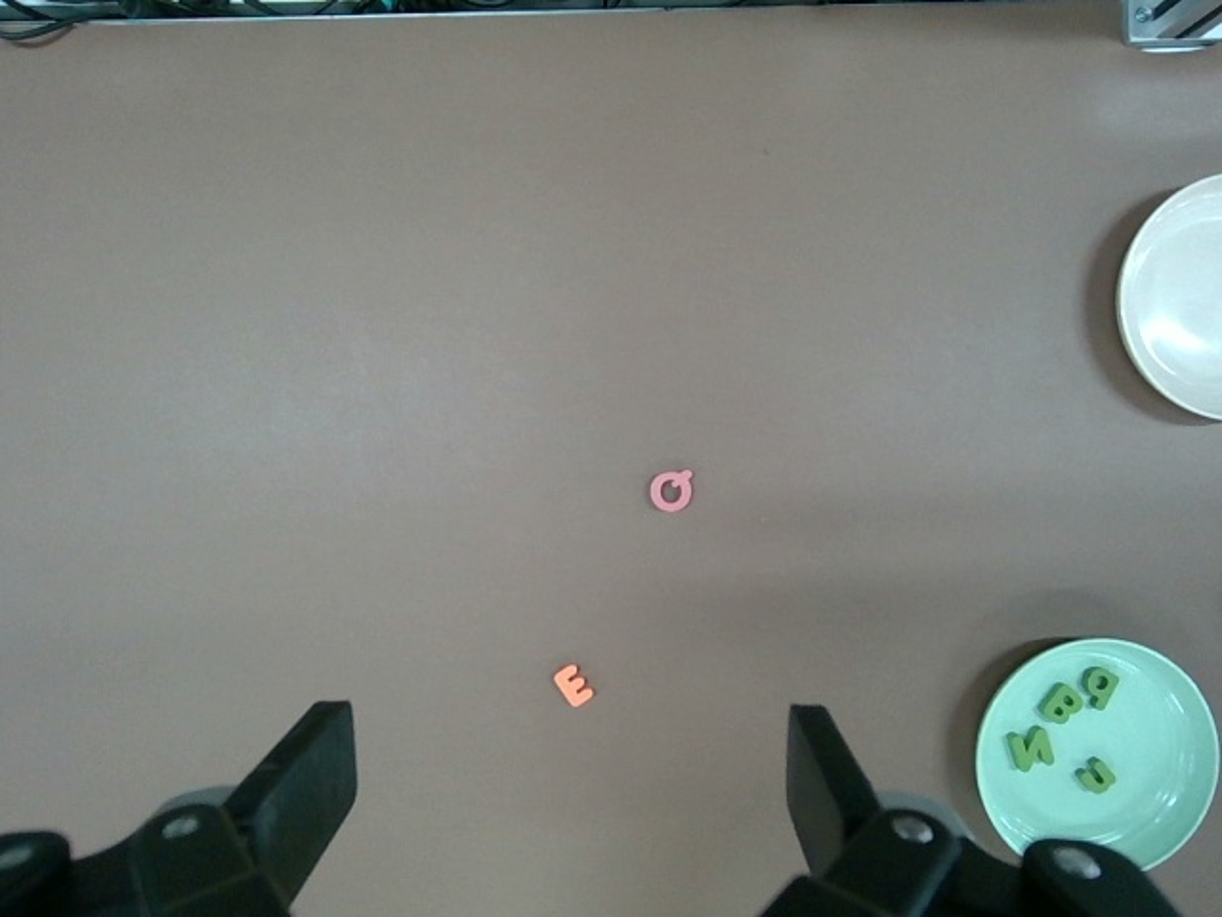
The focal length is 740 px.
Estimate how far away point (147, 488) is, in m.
0.60
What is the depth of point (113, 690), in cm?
60.3
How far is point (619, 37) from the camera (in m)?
0.60
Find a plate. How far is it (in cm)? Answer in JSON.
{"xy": [1169, 295], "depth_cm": 60.9}
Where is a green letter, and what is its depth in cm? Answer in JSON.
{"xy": [1028, 749], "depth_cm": 60.7}
